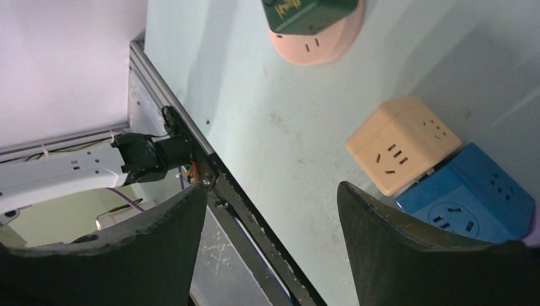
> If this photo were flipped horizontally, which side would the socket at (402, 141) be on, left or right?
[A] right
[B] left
B
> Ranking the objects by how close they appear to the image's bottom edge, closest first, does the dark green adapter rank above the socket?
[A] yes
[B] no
B
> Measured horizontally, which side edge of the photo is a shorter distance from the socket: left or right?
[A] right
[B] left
A
